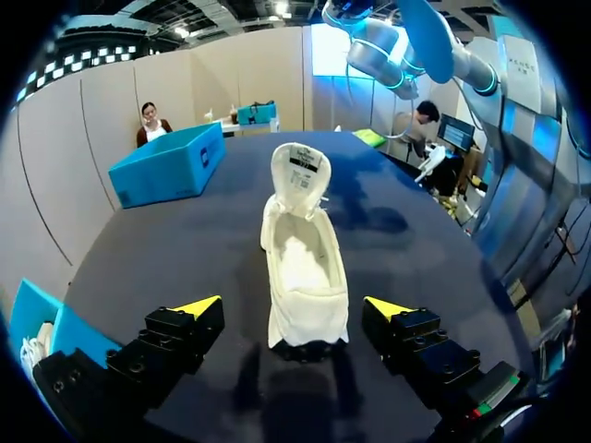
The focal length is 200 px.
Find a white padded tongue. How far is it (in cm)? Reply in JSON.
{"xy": [300, 168], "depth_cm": 21.8}
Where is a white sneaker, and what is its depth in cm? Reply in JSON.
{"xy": [308, 293], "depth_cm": 12.9}
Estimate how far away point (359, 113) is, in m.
1.906
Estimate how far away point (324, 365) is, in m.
0.177
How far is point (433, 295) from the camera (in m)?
0.232
